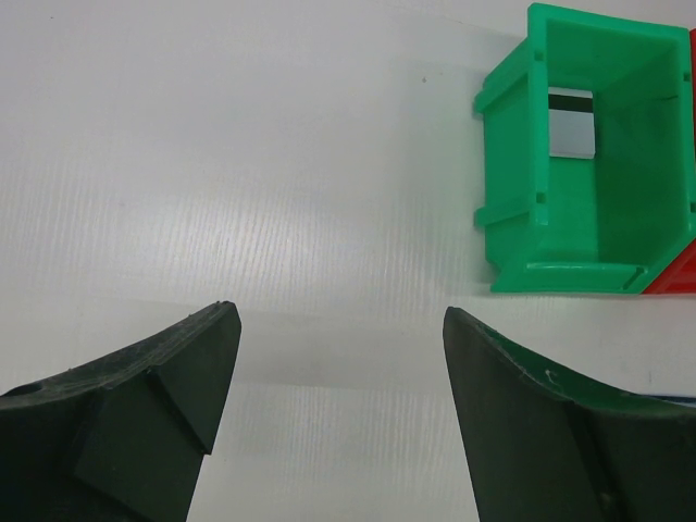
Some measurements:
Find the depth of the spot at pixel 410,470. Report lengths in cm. Around 30.1 centimeters.
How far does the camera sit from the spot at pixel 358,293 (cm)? The spot at pixel 358,293 sits about 30.4 centimeters away.
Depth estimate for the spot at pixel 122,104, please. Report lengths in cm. Looks like 28.5 centimeters.
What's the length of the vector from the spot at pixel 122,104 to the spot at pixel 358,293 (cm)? It's about 20.6 centimeters.
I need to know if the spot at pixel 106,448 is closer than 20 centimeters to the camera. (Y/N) Y
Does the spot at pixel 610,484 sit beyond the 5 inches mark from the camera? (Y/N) N
